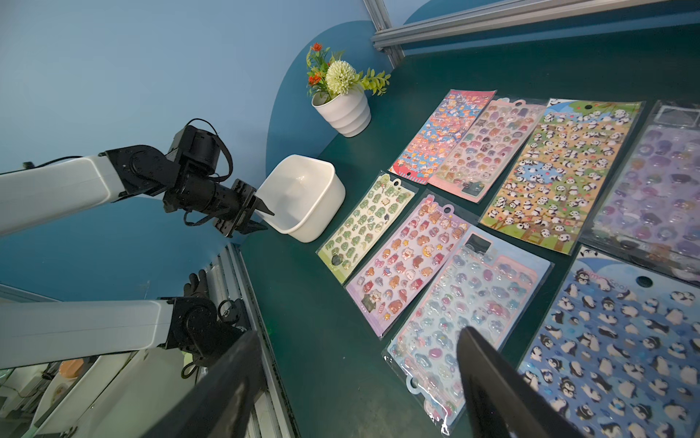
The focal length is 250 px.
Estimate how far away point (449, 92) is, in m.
0.535
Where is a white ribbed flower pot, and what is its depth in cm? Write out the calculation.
Location: (346, 111)
Edges: (322, 116), (369, 110)
Apparent size = sqrt((369 - 322)**2 + (116 - 110)**2) = 47 px
Physical size ~ 11.5 cm
Distance from the camera = focal length * physical size / apparent size = 250 * 11.5 / 47 = 61.2 cm
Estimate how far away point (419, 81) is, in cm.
63.1
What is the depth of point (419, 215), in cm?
40.1
